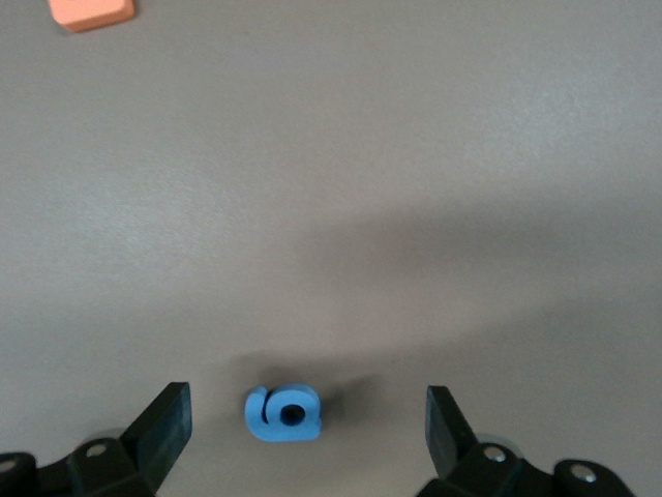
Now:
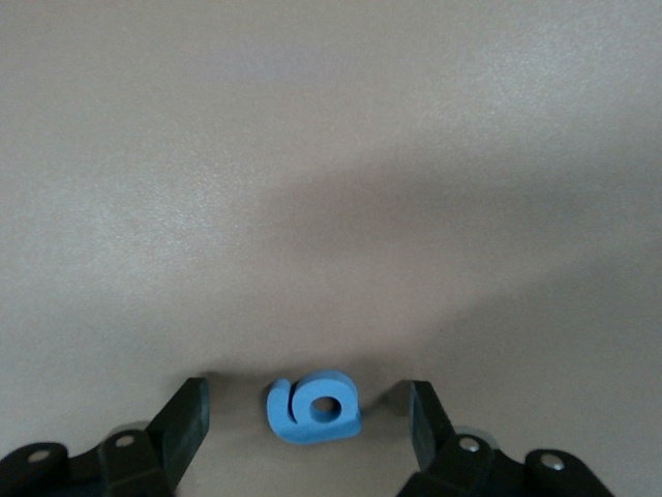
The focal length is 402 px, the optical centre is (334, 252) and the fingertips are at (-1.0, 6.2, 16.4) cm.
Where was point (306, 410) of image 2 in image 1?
[277, 414]
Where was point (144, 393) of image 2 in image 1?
[122, 396]
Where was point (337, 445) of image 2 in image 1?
[300, 446]
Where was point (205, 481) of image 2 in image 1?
[174, 478]
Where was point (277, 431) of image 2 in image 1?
[252, 429]
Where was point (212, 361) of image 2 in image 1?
[195, 367]
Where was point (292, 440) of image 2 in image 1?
[264, 438]
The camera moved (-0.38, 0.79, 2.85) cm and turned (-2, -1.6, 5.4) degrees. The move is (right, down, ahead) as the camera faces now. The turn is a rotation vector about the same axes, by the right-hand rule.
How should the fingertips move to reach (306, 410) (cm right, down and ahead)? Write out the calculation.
Same point in image 1: (277, 414)
Lens distortion: small
Corrected for the turn = (277, 414) rotated by (2, 1.6, -5.4) degrees = (304, 401)
Parallax in y = 401 - 410 = -9 px, too small to triangulate
Depth ≈ 14.3 cm
Right of the camera = (x - centre x) * depth / focal length = (306 - 334) * 14.3 / 402 = -1.0 cm
Down from the camera = (y - centre y) * depth / focal length = (410 - 252) * 14.3 / 402 = 5.6 cm
From the fingertips = (right, down, depth) - fingertips = (-1.0, 5.6, 14.3) - (-1.0, 6.2, 16.4) = (0.0, -0.6, -2.1) cm
Would the fingertips close on that exact spot? yes
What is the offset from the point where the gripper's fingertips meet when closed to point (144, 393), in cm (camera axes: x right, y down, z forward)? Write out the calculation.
Same point in image 1: (122, 396)
Lens distortion: small
Corrected for the turn = (122, 396) rotated by (2, 1.6, -5.4) degrees = (152, 397)
Parallax in x = 152 - 144 = 8 px, too small to triangulate
Depth ≈ 15.2 cm
Right of the camera = (x - centre x) * depth / focal length = (144 - 334) * 15.2 / 402 = -7.2 cm
Down from the camera = (y - centre y) * depth / focal length = (393 - 252) * 15.2 / 402 = 5.3 cm
From the fingertips = (right, down, depth) - fingertips = (-7.2, 5.3, 15.2) - (-1.0, 6.2, 16.4) = (-6.2, -0.9, -1.2) cm
Would the fingertips close on that exact spot? no
